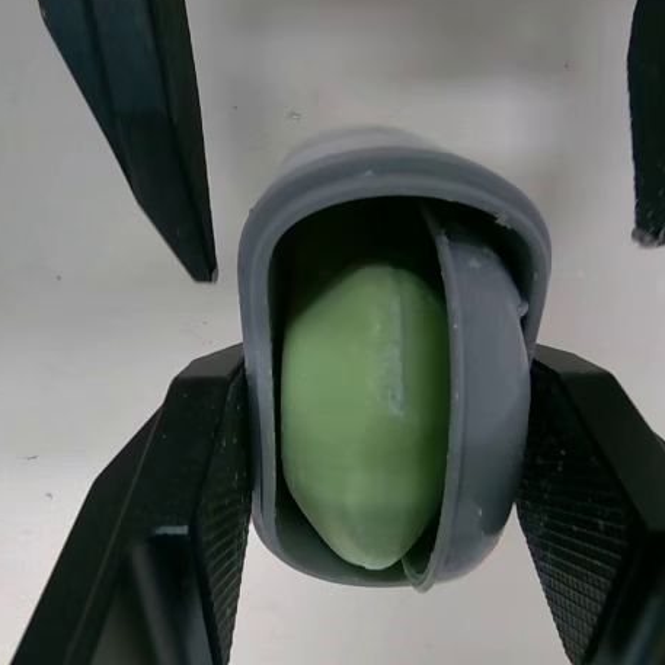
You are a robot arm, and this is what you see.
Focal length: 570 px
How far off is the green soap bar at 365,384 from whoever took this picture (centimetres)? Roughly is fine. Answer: The distance between the lens and the green soap bar at 365,384 is 7 centimetres.
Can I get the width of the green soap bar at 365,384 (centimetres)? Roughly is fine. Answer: From the image, the width of the green soap bar at 365,384 is estimated at 2 centimetres.
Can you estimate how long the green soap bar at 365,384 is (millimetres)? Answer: The overall length of the green soap bar at 365,384 works out to 40 millimetres.
